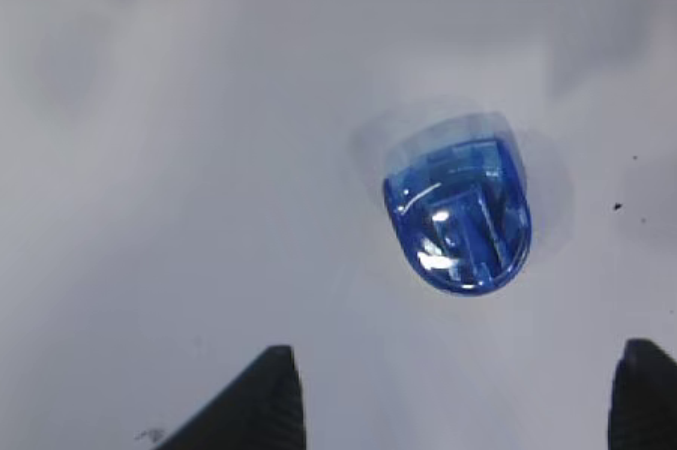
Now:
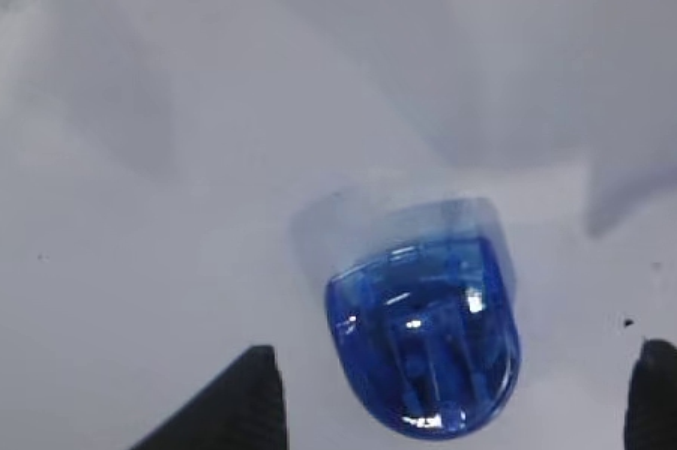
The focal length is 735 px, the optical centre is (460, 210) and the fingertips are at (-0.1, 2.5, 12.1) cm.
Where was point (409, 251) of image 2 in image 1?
[443, 151]
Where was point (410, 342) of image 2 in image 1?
[448, 220]
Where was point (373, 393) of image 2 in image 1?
[422, 260]
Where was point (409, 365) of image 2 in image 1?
[447, 237]
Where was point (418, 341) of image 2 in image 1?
[453, 218]
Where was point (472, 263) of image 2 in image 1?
[492, 159]
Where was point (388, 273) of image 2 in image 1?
[428, 169]
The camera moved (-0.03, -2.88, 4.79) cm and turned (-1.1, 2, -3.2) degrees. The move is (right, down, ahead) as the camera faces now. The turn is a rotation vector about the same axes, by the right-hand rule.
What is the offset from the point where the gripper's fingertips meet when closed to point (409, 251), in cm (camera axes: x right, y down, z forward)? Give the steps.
Same point in image 1: (443, 151)
Lens distortion: small
With the camera's turn undone = (443, 151) rotated by (1.1, -2, 3.2) degrees = (421, 135)
Shift in y = 135 − 251 = -116 px
Pixels from centre = 135 − 210 = -75 px
Depth = (focal length × move down − pixels from centre × move ahead) ÷ shift = (735 × (-2.88) − (-75) × 4.79) ÷ (-116) = (-2116.8 − (-359.25)) ÷ (-116) = -1757.55 ÷ (-116) = 15.2 cm
Right of the camera = (x − centre x) × depth ÷ focal length = (409 − 460) × 15.2 ÷ 735 = -1.1 cm
Down from the camera = (y − centre y) × depth ÷ focal length = (251 − 210) × 15.2 ÷ 735 = 0.8 cm
Offset = (right, down, depth) − fingertips = (-1.1, 0.8, 15.2) − (-0.1, 2.5, 12.1) = (-1.0, -1.7, 3.1) cm
If I closed now, would that point be between the fingertips? no
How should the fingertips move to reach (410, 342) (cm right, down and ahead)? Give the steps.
Same point in image 1: (448, 220)
Lens distortion: small
With the camera's turn undone = (448, 220) rotated by (1.1, -2, 3.2) degrees = (422, 204)
Shift in y = 204 − 342 = -138 px
Pixels from centre = 204 − 210 = -6 px
Depth = (focal length × move down − pixels from centre × move ahead) ÷ shift = (735 × (-2.88) − (-6) × 4.79) ÷ (-138) = (-2116.8 − (-28.74)) ÷ (-138) = -2088.06 ÷ (-138) = 15.1 cm
Right of the camera = (x − centre x) × depth ÷ focal length = (410 − 460) × 15.1 ÷ 735 = -1.0 cm
Down from the camera = (y − centre y) × depth ÷ focal length = (342 − 210) × 15.1 ÷ 735 = 2.7 cm
Offset = (right, down, depth) − fingertips = (-1.0, 2.7, 15.1) − (-0.1, 2.5, 12.1) = (-0.9, 0.2, 3.0) cm
If I closed now, would that point be between the fingertips? no
